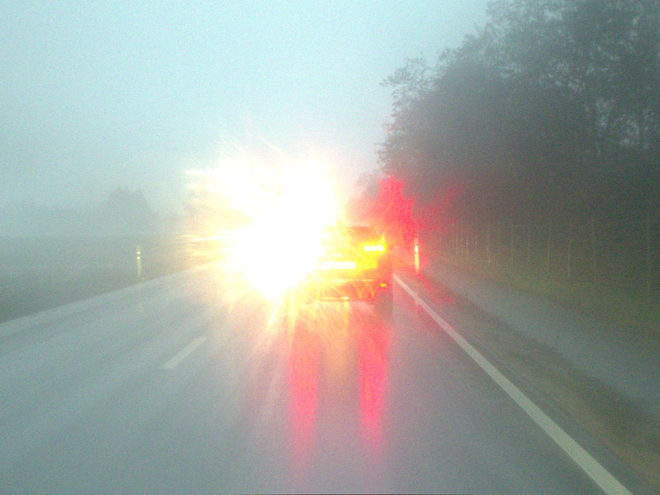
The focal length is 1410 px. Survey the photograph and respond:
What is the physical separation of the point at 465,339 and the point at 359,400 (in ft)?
9.49

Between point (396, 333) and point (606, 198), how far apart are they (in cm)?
2236

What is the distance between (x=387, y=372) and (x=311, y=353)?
1198 millimetres

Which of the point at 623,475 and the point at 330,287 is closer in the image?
the point at 623,475

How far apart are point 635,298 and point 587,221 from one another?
15038 mm

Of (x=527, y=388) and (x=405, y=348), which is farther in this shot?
(x=405, y=348)

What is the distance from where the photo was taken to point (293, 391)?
21.7m

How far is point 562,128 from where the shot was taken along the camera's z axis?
123ft

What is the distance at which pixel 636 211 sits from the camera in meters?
39.2

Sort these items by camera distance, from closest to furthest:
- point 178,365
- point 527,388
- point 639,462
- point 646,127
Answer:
point 639,462, point 527,388, point 178,365, point 646,127

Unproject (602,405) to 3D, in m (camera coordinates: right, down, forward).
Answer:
(2.52, 1.45, 13.03)

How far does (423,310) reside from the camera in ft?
71.7

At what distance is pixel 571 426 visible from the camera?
1023cm

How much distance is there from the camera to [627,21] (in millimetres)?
38606

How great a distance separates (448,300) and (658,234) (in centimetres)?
1470

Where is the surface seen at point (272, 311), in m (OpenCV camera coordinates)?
(-0.88, 0.98, 21.86)

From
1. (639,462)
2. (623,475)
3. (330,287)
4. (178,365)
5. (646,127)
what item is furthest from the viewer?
(646,127)

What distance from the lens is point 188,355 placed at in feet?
52.3

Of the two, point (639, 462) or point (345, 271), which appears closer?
point (639, 462)

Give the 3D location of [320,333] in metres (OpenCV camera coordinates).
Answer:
(-0.14, 1.32, 21.72)

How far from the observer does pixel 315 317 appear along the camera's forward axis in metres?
21.7

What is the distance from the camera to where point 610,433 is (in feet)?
36.5

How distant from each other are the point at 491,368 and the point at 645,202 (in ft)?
82.1
